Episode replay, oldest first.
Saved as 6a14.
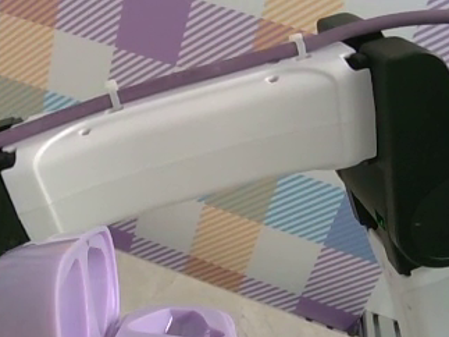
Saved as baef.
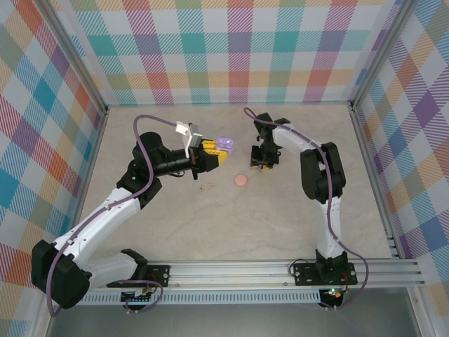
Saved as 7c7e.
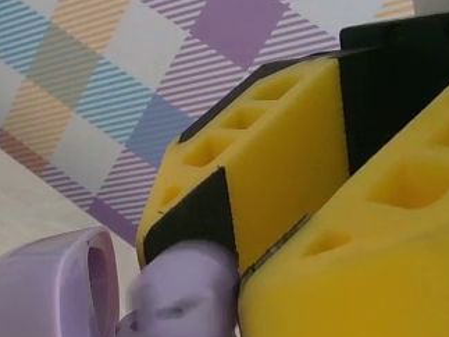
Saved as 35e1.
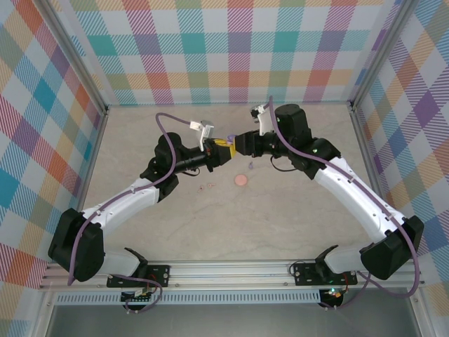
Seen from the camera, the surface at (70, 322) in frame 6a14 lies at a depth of 7 cm.
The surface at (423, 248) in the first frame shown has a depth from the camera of 29 cm.
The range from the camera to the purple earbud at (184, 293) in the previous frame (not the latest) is 7 cm.
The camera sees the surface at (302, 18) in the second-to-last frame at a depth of 66 cm.
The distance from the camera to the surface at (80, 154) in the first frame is 26 cm.
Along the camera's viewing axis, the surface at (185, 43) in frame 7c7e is 70 cm out.
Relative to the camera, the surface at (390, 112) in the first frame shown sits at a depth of 26 cm.
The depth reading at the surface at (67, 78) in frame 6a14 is 76 cm.
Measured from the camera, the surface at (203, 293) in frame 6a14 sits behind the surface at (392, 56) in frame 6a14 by 47 cm.
